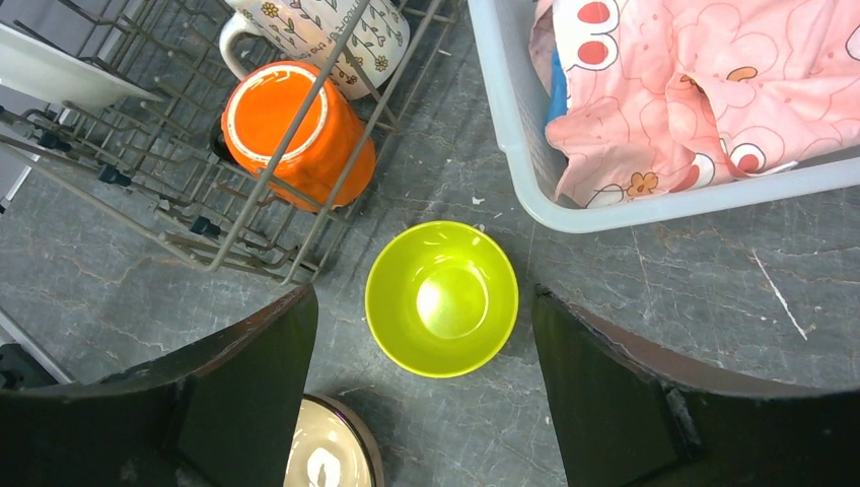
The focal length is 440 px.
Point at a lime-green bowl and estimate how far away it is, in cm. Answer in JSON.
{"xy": [443, 291], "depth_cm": 36.0}
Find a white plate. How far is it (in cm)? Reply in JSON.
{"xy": [43, 73], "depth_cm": 31.5}
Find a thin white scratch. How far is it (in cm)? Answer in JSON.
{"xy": [775, 288], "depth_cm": 31.2}
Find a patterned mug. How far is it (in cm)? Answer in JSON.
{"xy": [302, 24], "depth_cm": 30.3}
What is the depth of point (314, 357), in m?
0.385
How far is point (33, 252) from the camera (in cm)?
49.4
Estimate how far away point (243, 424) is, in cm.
9.0
